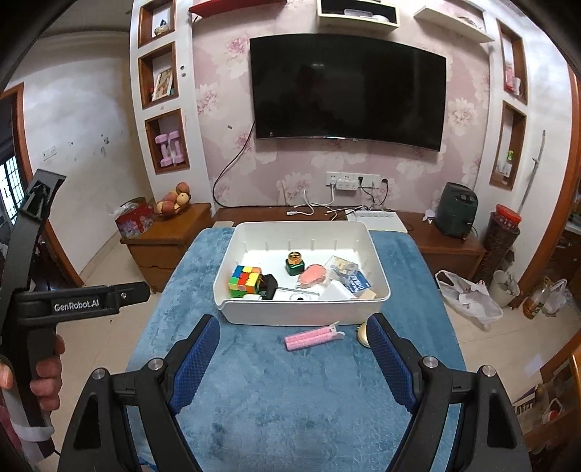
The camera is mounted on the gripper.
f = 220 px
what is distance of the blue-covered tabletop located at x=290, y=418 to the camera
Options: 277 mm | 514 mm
277 mm
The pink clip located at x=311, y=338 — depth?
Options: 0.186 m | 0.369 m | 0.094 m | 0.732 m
0.369 m
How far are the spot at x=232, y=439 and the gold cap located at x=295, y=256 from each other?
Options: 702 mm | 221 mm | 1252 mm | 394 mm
394 mm
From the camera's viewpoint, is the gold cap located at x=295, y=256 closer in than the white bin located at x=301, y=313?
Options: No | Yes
No
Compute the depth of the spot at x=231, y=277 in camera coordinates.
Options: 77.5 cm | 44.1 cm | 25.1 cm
44.1 cm
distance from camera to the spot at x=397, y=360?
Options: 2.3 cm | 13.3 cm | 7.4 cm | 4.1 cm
7.4 cm
